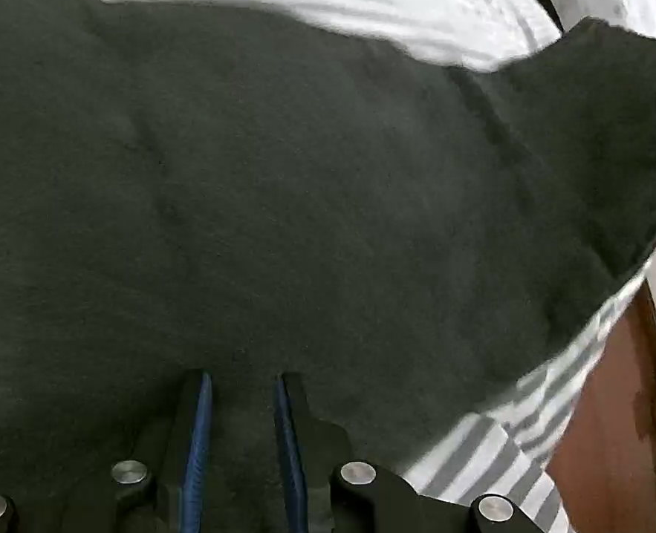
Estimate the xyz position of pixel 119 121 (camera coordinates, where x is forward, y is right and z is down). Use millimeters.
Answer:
(129, -65, -47)

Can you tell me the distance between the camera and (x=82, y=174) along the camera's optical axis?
0.118m

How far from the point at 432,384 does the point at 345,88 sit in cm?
13.2

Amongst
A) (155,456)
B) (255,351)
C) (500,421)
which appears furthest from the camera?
(500,421)

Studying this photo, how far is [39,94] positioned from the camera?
11.5 centimetres

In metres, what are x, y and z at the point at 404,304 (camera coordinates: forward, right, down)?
(0.175, 0.030, 0.015)

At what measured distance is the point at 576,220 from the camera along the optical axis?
0.830ft

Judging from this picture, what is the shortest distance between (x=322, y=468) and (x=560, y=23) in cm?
172.5

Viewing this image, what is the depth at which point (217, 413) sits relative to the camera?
12.2 cm

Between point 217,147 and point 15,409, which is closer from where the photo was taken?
point 15,409

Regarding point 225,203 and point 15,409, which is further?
point 225,203

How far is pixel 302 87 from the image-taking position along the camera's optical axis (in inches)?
7.14

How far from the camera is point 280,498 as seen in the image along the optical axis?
12.3 centimetres

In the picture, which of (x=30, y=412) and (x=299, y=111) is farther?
(x=299, y=111)

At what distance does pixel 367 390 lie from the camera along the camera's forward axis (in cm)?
15.3

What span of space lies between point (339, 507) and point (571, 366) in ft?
0.817

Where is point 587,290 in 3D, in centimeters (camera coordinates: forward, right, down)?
(24.1, 15.6, 1.4)

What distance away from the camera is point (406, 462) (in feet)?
0.513

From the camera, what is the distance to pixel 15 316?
0.318 feet

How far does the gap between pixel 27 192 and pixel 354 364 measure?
117 millimetres

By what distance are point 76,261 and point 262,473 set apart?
0.081 meters

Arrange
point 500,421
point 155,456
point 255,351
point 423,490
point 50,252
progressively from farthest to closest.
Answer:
point 500,421, point 423,490, point 255,351, point 50,252, point 155,456
